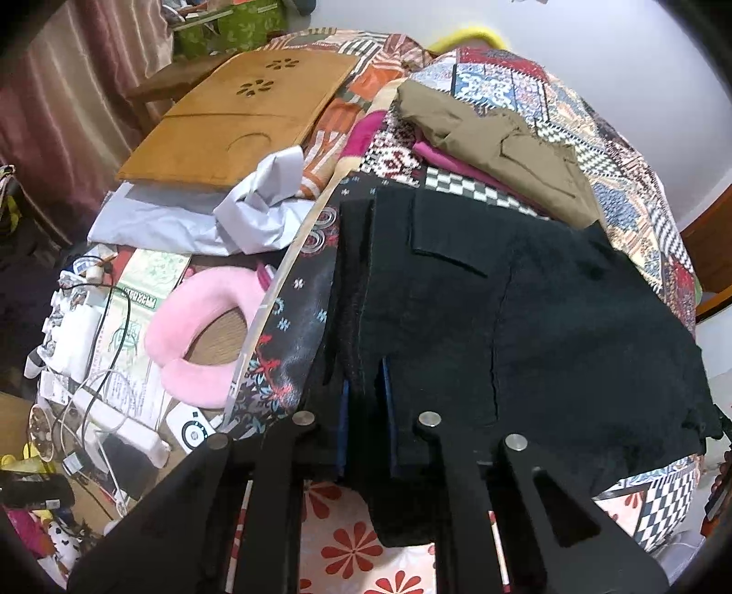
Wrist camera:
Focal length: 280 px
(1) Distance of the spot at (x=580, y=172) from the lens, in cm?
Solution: 31.0 cm
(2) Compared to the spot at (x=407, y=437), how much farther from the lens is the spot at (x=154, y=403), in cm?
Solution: 21.3 cm
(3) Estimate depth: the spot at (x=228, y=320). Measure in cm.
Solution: 34.6 cm
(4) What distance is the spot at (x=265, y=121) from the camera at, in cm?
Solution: 36.8 cm
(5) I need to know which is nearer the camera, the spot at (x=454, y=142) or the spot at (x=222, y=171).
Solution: the spot at (x=454, y=142)
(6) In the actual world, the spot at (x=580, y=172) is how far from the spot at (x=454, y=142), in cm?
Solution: 23.0 cm
